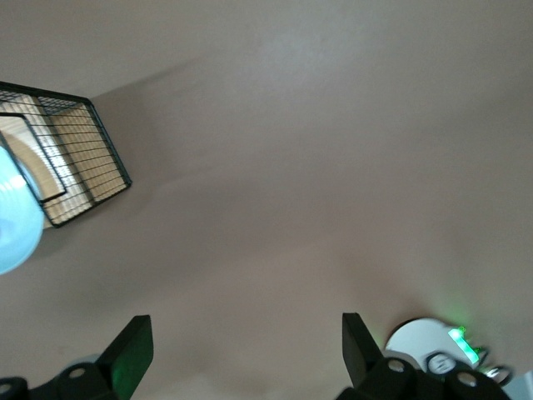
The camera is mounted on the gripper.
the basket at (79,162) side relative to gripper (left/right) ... Left
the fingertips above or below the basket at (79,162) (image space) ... Below
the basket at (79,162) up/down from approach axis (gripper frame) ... Up: 80 mm
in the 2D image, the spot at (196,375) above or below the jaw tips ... Below
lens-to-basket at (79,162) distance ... 446 mm
